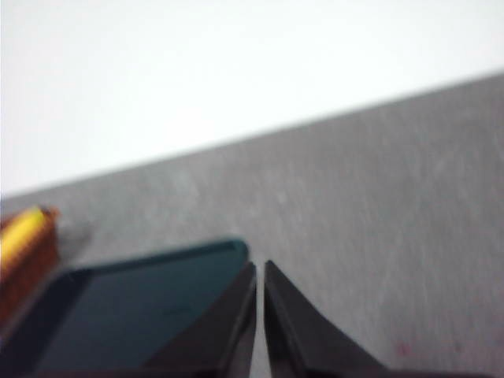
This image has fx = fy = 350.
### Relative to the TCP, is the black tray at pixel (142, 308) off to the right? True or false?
False

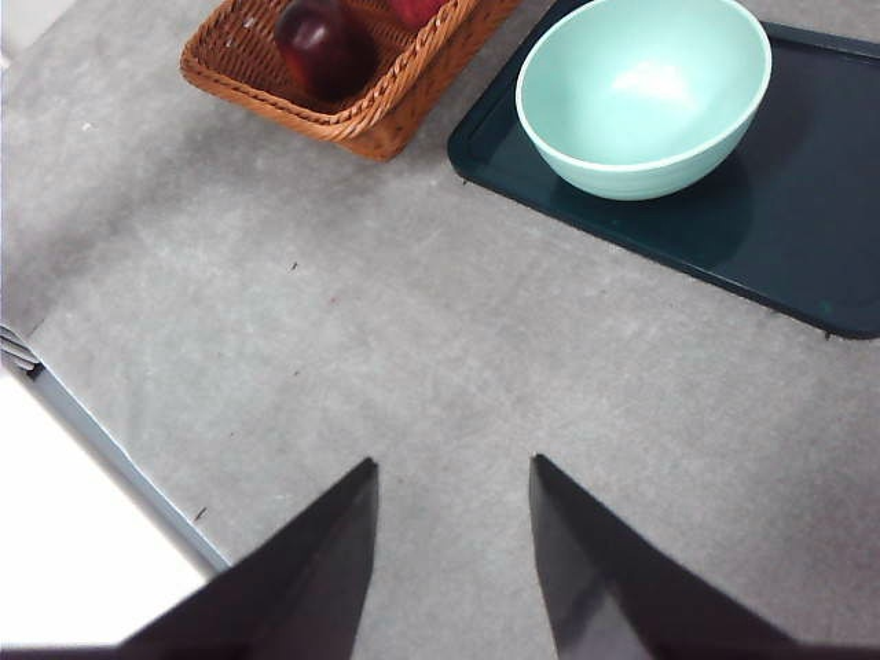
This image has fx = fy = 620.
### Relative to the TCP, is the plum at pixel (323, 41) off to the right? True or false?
False

